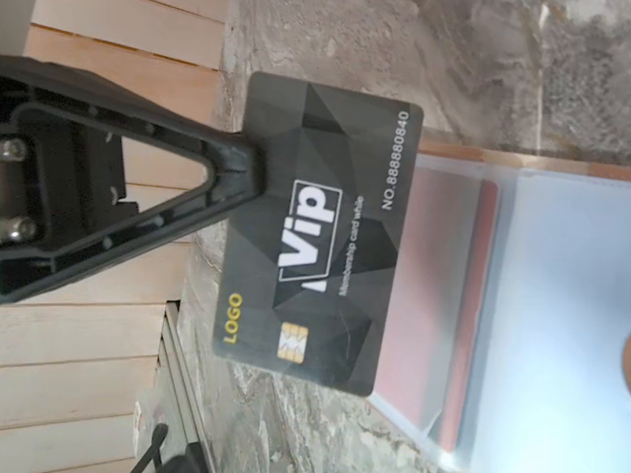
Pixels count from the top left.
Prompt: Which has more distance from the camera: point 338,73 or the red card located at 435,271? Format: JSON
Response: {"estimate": "point 338,73"}

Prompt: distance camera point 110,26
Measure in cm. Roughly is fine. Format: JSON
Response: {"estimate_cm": 52}

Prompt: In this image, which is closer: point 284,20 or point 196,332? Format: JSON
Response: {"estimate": "point 284,20"}

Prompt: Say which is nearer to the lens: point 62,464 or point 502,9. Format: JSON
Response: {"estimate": "point 502,9"}

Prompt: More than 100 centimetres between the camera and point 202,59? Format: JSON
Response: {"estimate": false}

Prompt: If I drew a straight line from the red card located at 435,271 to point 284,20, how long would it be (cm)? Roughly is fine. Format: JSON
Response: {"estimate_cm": 25}

